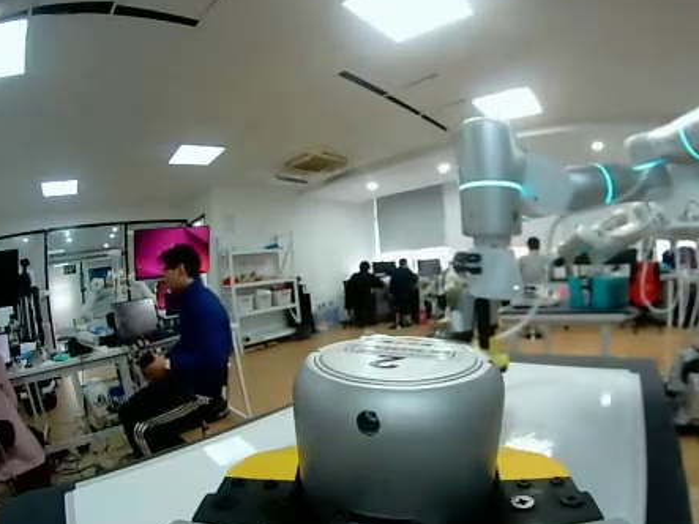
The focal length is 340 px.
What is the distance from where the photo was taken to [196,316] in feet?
4.781

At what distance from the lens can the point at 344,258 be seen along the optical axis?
6.142m

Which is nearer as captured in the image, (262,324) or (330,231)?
(262,324)

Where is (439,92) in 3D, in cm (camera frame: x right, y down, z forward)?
(77.4, -163.2, 279.5)

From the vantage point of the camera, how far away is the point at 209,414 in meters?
1.485

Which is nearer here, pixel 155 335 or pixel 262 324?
pixel 155 335

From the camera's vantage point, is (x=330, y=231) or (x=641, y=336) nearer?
(x=641, y=336)

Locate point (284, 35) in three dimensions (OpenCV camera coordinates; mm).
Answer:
(-512, -1577, 1908)

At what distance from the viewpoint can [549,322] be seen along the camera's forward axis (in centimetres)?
138.1

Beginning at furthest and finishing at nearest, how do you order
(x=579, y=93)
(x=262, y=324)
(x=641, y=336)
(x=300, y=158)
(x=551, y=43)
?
(x=262, y=324)
(x=300, y=158)
(x=641, y=336)
(x=579, y=93)
(x=551, y=43)

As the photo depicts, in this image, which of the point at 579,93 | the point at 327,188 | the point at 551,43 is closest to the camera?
the point at 551,43

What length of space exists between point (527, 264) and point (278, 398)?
10.715 feet

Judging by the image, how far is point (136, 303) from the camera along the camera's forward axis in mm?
1905

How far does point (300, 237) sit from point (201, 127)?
2.948 m

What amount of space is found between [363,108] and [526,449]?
332.2 centimetres

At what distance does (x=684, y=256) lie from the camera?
2.797 metres

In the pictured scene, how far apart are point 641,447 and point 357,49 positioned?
2655 millimetres

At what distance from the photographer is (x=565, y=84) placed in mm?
2311

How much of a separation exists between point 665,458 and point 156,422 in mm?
1770

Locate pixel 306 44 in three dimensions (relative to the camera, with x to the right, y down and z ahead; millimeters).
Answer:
(-371, -1578, 2048)

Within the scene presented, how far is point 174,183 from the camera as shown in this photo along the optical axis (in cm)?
455.7

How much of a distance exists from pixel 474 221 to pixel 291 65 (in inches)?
96.85

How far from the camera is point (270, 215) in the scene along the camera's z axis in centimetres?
547.8
